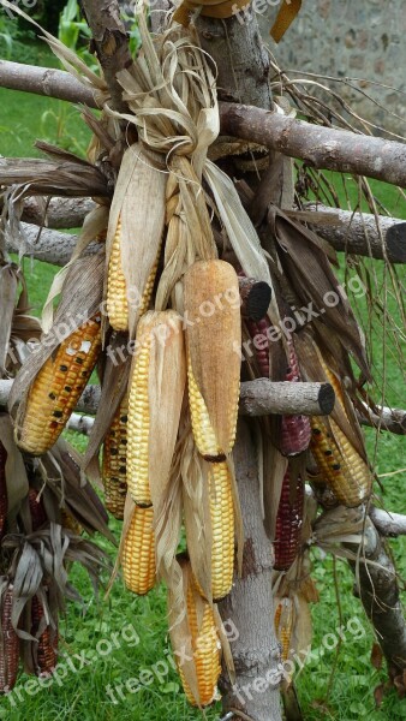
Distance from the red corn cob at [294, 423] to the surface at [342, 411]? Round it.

0.1 meters

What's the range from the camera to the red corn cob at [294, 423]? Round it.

1.6 meters

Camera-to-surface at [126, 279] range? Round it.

1.5 meters

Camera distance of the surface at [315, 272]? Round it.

1.6 meters

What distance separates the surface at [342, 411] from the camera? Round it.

1.7 meters

